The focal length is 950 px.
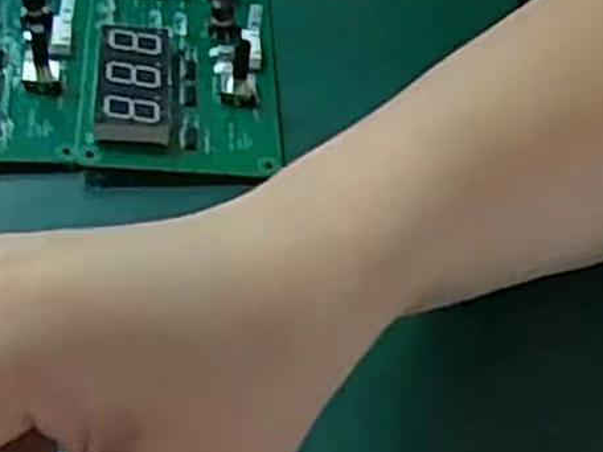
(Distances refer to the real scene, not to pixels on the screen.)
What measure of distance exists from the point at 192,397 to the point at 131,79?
0.218m

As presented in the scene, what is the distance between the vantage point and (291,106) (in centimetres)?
51.4

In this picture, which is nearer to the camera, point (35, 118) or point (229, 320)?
point (229, 320)

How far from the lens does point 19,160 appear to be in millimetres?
349

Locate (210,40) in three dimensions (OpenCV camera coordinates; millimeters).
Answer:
(-38, -77, 399)

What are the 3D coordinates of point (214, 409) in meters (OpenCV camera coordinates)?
(-0.016, 0.034, 0.175)

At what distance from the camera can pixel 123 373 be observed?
0.165 m

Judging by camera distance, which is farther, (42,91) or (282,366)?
(42,91)

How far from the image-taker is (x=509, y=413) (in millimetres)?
336

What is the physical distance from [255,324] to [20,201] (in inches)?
7.42

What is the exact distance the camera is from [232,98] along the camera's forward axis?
1.234ft

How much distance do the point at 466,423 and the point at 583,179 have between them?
100 millimetres

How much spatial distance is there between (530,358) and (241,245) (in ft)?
0.582

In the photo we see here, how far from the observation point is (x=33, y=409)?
0.516ft

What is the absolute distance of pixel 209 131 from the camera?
366 millimetres

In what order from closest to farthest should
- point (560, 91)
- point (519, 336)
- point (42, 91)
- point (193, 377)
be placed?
1. point (193, 377)
2. point (560, 91)
3. point (519, 336)
4. point (42, 91)

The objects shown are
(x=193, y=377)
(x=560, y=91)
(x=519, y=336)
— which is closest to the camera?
(x=193, y=377)

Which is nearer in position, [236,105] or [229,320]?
[229,320]

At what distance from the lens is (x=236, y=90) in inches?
14.79

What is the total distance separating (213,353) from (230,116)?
0.691 ft

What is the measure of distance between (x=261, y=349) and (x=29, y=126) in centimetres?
21.1

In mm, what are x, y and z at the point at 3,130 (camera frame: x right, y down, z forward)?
(-112, -36, 354)

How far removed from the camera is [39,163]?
1.143ft
